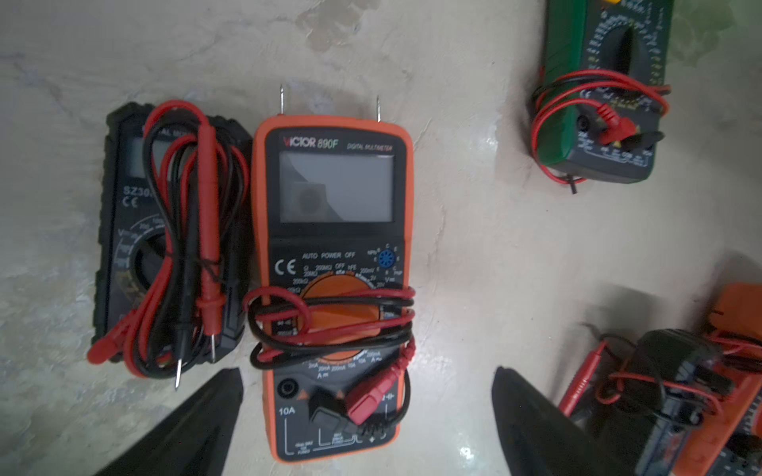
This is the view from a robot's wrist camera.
Q1. In a horizontally mirrored copy of this shot, the orange multimeter at (333, 284) sits on which side of the black multimeter at (143, 214), left or right?
A1. Left.

Q2. After a horizontal flip of the image, would the black multimeter at (143, 214) sit on the right side of the orange multimeter at (333, 284)?
A2. Yes.

